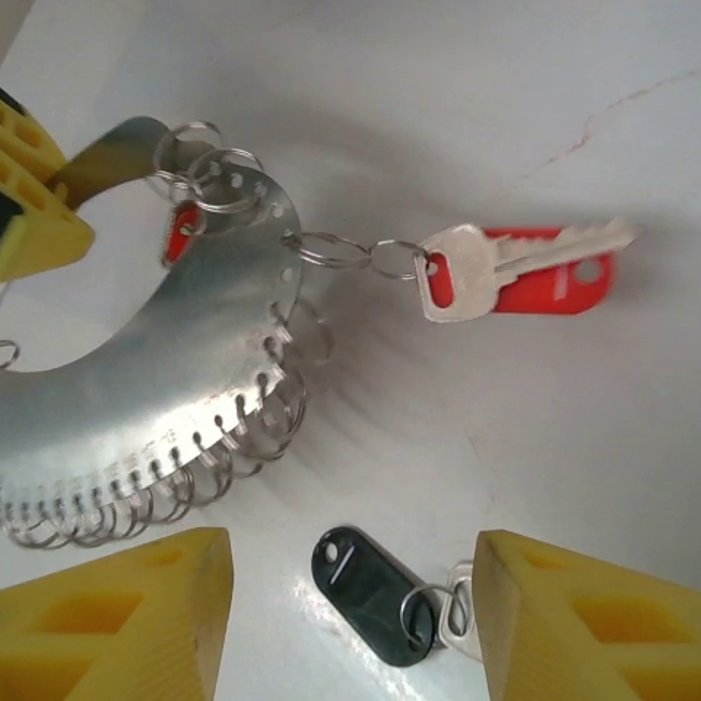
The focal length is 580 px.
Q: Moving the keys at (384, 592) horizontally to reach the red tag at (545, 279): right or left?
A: Right
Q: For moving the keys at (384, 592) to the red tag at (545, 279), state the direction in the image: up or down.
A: Up
